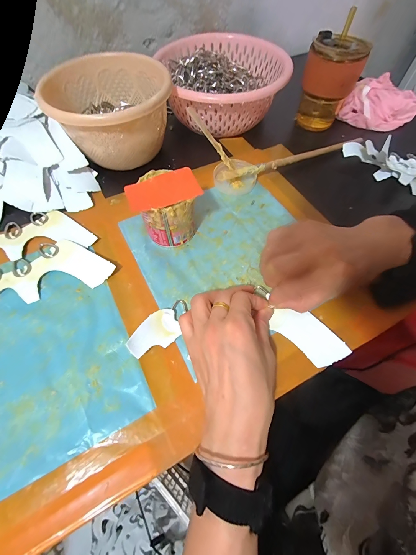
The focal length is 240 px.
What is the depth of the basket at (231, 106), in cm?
43.7
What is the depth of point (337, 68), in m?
0.370
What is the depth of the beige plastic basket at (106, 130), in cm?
37.1
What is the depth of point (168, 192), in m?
0.268
